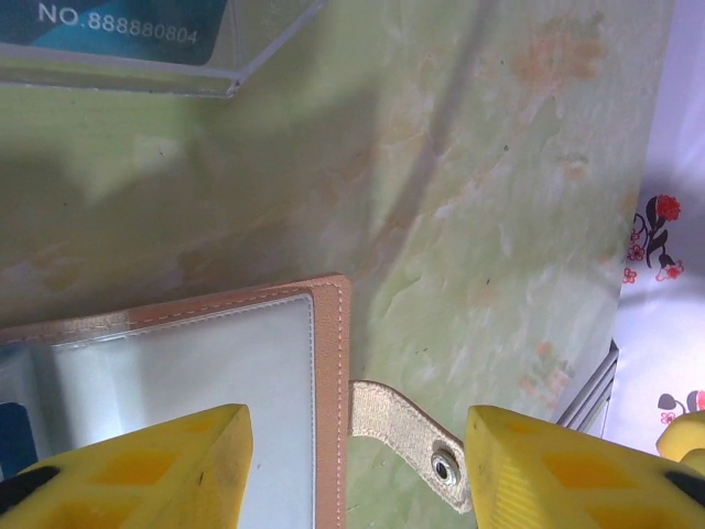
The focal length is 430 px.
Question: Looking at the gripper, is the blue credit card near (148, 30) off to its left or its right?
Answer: left

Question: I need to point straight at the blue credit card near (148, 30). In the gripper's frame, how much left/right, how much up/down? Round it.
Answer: 4 centimetres to the left, 7 centimetres up

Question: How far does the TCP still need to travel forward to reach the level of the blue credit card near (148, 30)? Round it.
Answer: 2 centimetres

